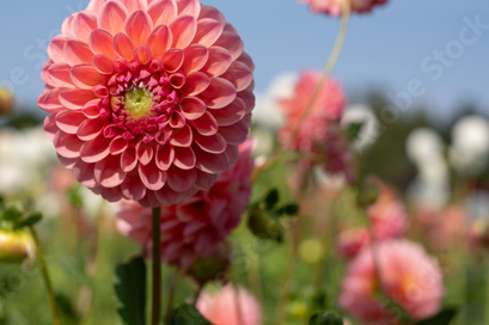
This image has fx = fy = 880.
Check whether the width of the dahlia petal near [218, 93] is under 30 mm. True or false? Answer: true
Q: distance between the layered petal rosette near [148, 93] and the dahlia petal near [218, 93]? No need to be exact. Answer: roughly 31 mm
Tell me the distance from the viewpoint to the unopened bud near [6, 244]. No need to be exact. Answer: roughly 450 mm
